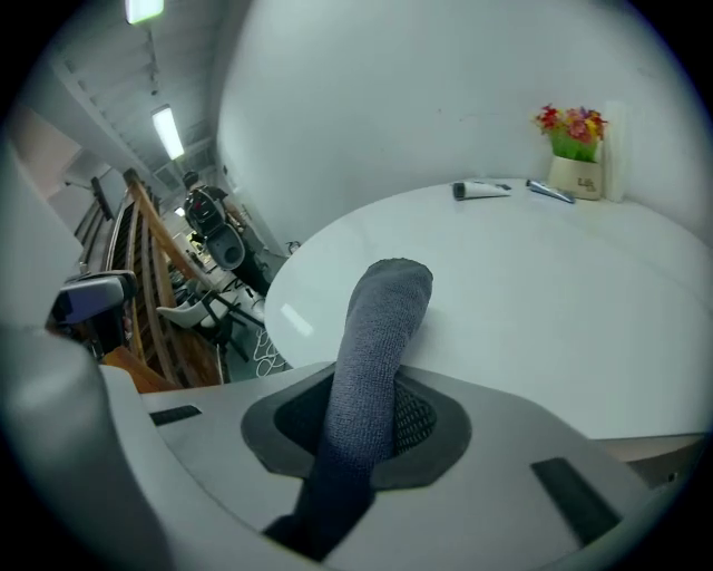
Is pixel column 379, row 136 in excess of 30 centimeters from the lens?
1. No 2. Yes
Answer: 2.
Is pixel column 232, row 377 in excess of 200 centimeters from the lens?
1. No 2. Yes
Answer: 1.
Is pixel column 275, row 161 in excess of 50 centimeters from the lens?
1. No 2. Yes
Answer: 2.
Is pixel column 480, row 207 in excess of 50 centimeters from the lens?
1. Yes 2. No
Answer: 2.
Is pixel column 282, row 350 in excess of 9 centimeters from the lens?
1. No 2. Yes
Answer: 2.
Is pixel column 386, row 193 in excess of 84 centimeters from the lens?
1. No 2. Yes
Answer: 1.
